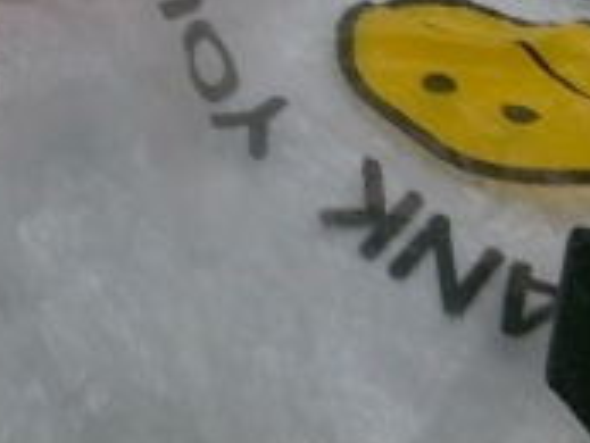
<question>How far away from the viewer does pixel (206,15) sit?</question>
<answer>25.5 cm.</answer>
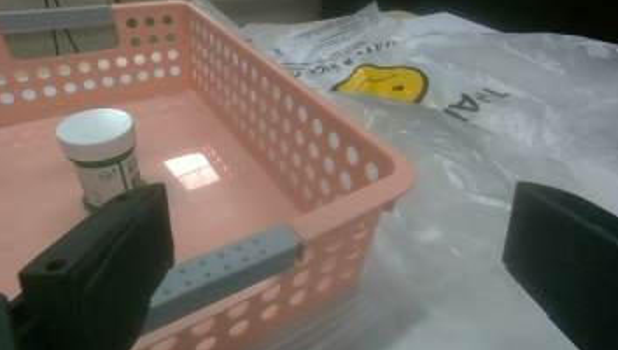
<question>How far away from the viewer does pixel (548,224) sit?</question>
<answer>7.9 cm.</answer>
